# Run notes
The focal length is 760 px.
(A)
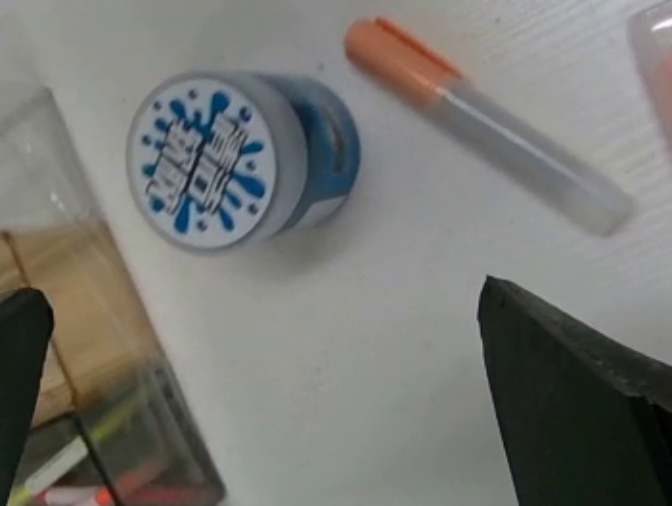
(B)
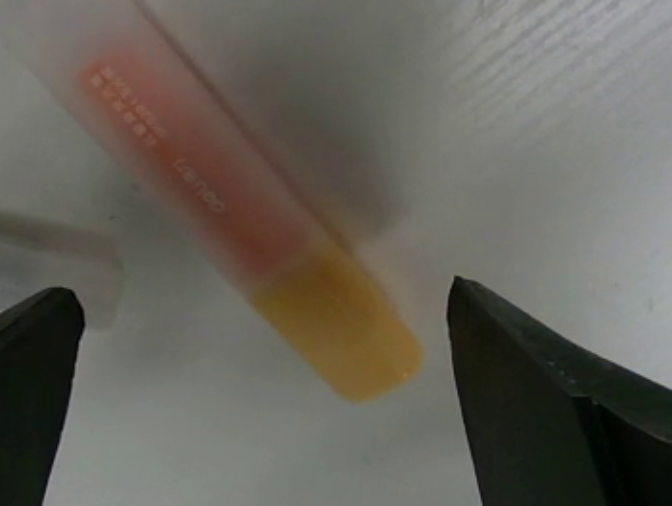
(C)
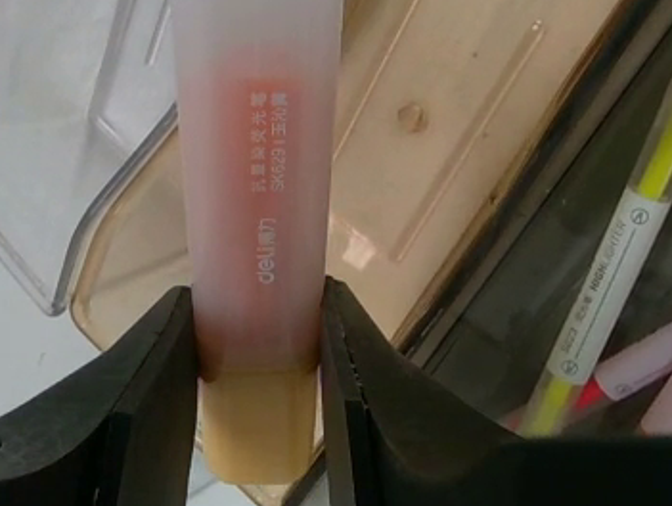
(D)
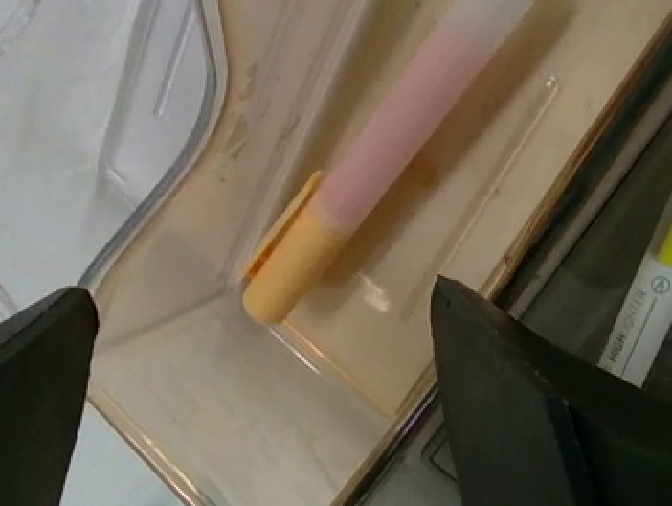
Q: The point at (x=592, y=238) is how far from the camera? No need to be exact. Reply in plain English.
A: Close to 173 mm.
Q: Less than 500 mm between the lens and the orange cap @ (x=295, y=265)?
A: yes
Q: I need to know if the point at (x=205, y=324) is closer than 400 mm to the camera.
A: yes
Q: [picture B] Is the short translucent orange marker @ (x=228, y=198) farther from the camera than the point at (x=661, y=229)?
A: no
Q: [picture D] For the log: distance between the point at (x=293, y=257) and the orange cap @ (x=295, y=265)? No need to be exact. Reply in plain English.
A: Straight line: 2 mm.
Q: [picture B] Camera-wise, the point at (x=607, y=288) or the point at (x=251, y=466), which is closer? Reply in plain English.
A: The point at (x=607, y=288) is nearer the lens.
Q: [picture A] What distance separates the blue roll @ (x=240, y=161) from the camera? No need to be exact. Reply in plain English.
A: Roughly 250 mm.
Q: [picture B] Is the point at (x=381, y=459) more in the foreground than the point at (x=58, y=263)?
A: no
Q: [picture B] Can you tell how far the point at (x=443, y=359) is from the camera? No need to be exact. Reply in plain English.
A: The depth is 201 mm.
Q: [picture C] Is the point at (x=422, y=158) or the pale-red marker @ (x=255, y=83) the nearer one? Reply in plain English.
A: Should be the pale-red marker @ (x=255, y=83).
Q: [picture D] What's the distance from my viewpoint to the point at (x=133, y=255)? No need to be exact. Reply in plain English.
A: Looks like 183 mm.
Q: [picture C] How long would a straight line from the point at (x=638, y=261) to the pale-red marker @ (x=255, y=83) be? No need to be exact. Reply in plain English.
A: That's roughly 105 mm.
